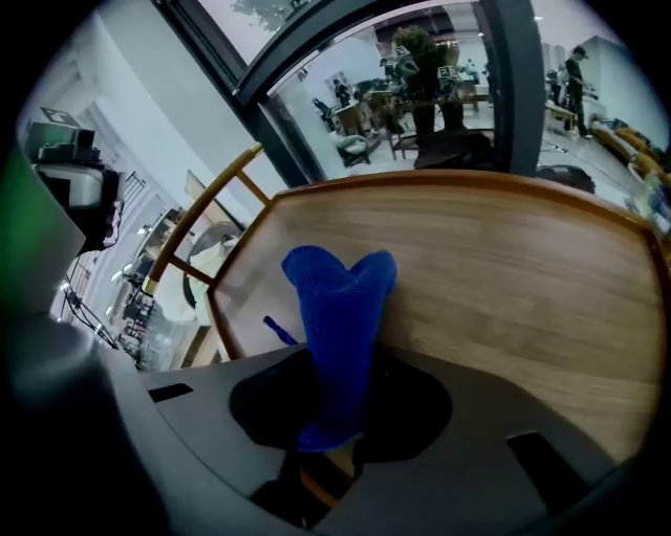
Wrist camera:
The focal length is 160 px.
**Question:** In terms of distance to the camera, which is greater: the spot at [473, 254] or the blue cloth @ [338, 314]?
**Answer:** The spot at [473, 254]

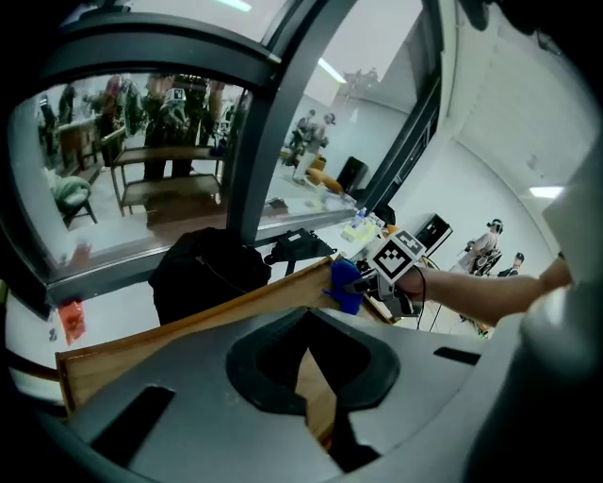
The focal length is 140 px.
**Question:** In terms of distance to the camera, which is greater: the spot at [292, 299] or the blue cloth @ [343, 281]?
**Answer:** The blue cloth @ [343, 281]

